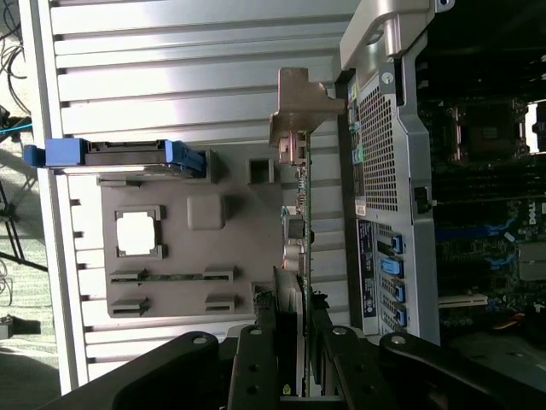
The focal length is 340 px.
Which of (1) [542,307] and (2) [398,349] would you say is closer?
(2) [398,349]

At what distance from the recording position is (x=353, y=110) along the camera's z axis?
1.238ft

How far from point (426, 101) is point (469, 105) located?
51 mm

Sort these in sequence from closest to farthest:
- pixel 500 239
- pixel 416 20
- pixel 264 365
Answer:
pixel 264 365
pixel 416 20
pixel 500 239

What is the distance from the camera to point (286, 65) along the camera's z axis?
40.7 cm

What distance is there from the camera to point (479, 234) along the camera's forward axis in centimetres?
39.8

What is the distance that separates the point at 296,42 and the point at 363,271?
11.36 inches

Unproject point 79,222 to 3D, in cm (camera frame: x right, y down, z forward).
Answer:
(-23.9, 1.7, 41.5)

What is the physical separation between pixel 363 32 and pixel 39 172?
0.398 m

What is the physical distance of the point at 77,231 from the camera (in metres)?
0.416

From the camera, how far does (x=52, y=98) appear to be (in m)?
0.408

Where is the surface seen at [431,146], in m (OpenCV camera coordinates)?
(0.188, -0.074, 0.395)

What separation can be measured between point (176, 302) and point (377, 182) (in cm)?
27.5

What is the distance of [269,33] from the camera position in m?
0.405

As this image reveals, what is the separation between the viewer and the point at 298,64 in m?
0.407

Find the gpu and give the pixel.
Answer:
(296, 221)

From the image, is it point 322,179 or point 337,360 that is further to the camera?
point 322,179

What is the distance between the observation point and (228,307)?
39.4 cm
